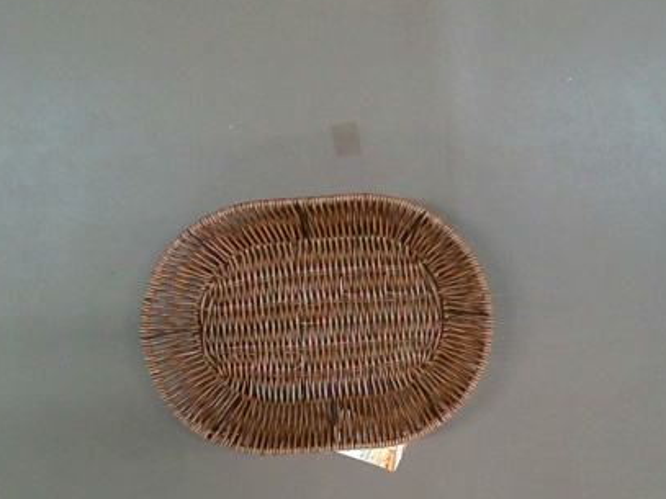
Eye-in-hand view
<question>Could you work out the distance between the brown wicker basket @ (318,323) and the spot at pixel (611,0), in meters? Return JSON.</question>
<answer>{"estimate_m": 0.384}</answer>
<question>Let me know the depth of the spot at pixel (277,422). Measure in meters. Return JSON.</question>
<answer>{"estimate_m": 0.573}</answer>
<question>Kindly provide the distance between the spot at pixel (459,486) and the spot at pixel (562,375). Measure in meters. Return JSON.</question>
<answer>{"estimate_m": 0.145}</answer>
<question>Estimate the true distance between the spot at pixel (277,422) and the spot at pixel (203,319). Measure in meters. Return JSON.</question>
<answer>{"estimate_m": 0.114}</answer>
